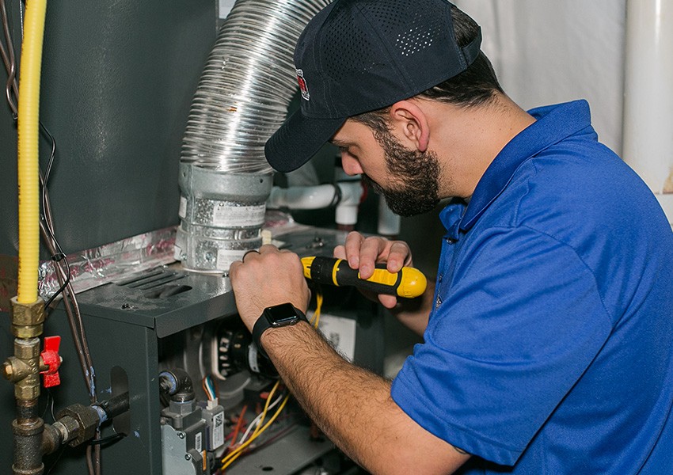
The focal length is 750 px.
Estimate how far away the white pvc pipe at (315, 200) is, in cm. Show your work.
Endpoints: (271, 189), (358, 209)
Actual span ≈ 19.0 cm
Span in the image = √((358 - 271)² + (209 - 189)²) = 89 px
Distance from the camera = focal length × actual span / span in the image = 750 × 19.0 / 89 = 160.1 cm
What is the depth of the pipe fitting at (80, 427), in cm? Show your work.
Endpoints: (56, 422), (93, 407)
Actual span ≈ 5.4 cm
Span in the image = √((93 - 56)² + (422 - 407)²) = 40 px
Distance from the camera = focal length × actual span / span in the image = 750 × 5.4 / 40 = 101.3 cm
